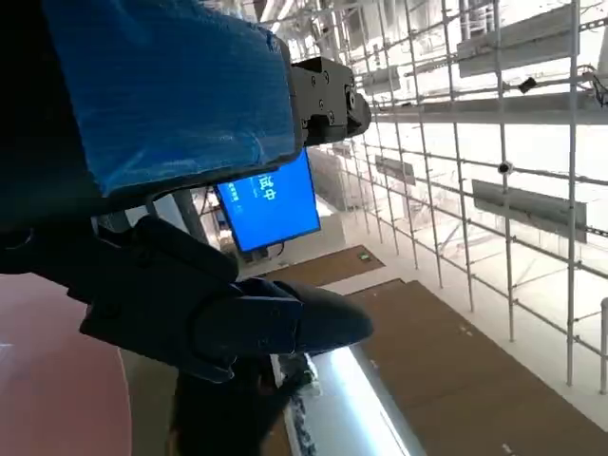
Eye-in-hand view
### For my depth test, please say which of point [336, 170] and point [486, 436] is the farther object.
point [336, 170]

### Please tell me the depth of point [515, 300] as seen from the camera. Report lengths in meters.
around 3.19 m

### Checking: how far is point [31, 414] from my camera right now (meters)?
around 0.29 m

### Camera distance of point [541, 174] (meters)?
around 2.63 m

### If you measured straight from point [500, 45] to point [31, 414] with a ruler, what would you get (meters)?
around 3.13 m

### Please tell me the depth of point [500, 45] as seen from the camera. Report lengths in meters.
around 2.57 m

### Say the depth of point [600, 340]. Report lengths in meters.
around 2.56 m

